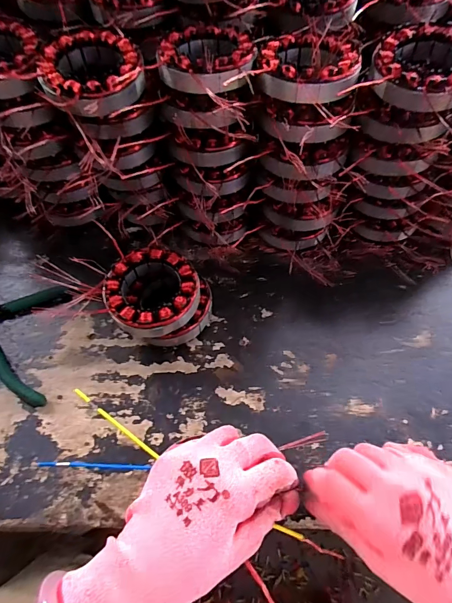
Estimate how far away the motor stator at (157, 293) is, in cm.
34.8
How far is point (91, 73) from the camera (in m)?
0.304
